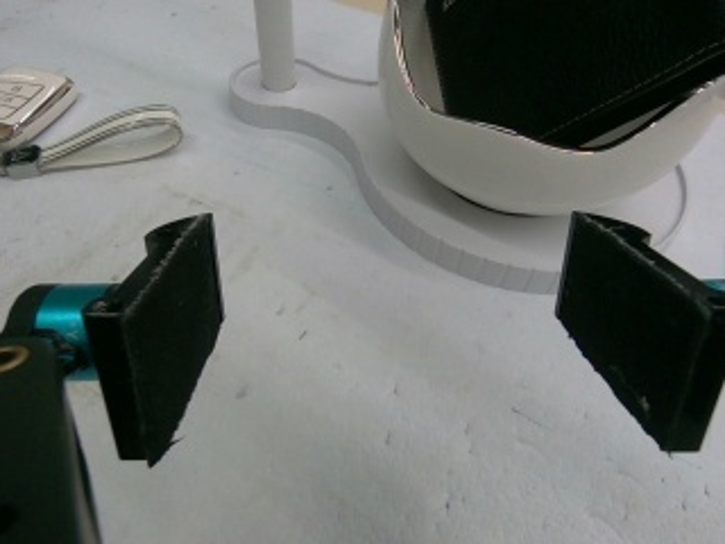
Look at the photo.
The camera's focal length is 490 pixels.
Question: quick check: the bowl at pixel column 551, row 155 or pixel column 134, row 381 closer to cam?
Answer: pixel column 134, row 381

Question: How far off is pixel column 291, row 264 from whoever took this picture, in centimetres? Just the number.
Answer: 21.7

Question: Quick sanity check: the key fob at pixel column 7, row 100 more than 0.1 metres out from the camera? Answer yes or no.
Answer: yes

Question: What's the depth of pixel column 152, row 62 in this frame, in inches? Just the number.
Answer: 12.7

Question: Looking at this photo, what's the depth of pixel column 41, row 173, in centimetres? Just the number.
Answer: 24.6

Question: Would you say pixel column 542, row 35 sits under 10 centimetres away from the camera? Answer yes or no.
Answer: no

